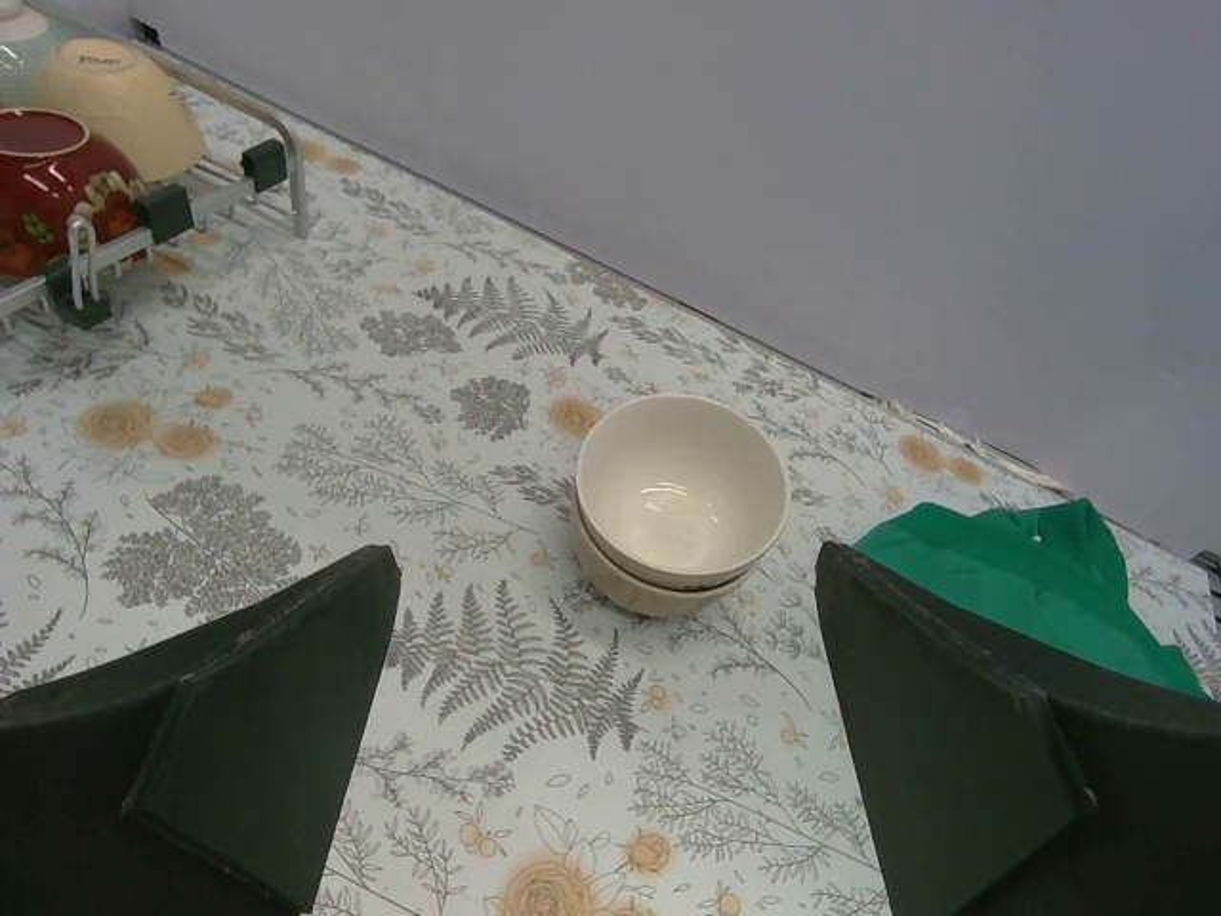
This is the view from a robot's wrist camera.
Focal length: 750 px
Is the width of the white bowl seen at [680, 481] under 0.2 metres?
yep
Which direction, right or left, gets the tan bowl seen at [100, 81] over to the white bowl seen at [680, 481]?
right
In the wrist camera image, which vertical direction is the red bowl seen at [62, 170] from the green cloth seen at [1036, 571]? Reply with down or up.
up
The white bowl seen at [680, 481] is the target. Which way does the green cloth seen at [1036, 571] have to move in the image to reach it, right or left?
left
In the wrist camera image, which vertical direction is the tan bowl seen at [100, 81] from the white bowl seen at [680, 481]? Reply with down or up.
up
